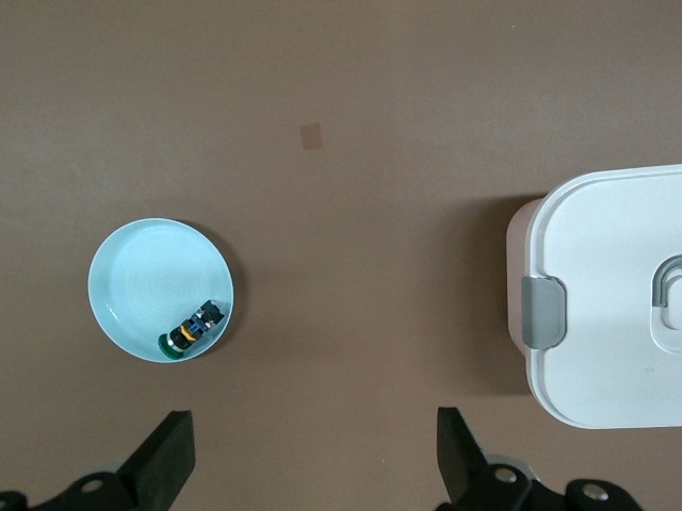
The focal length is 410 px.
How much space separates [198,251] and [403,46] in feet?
1.157

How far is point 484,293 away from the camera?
519 mm

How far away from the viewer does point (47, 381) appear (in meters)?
0.557

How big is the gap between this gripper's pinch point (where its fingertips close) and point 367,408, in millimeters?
405

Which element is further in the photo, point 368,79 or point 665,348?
point 368,79

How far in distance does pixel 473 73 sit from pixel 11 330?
0.681 metres

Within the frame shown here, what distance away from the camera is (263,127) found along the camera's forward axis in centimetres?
50.2

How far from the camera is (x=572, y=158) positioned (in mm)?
494

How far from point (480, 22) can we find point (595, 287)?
330mm

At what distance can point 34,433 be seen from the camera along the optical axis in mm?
568

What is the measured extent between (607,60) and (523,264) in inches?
11.71

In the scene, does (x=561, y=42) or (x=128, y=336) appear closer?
(x=561, y=42)

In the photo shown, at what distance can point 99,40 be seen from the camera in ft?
1.626

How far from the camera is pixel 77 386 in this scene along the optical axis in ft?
1.827

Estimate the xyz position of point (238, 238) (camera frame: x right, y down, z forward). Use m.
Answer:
(-0.134, -0.027, 0.521)

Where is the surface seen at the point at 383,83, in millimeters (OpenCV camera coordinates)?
(46, -210, 490)

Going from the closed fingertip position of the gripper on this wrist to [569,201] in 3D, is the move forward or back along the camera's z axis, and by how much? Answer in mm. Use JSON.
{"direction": "forward", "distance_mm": 184}

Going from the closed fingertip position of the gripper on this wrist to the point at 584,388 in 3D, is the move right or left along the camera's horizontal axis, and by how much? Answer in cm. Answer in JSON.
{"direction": "right", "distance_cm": 22.7}

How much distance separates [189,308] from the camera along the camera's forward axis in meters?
0.534

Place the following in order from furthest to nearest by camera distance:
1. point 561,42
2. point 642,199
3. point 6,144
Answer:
point 6,144
point 561,42
point 642,199

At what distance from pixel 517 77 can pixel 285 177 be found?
0.301m

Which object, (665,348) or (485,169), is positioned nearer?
(665,348)

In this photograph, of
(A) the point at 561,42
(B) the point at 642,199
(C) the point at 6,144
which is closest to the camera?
(B) the point at 642,199

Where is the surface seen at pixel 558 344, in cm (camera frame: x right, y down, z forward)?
(19.1, 7.5, 36.5)

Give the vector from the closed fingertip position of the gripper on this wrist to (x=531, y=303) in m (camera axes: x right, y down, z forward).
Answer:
(0.175, -0.023, 0.199)

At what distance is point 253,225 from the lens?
518mm

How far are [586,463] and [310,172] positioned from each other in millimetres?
526
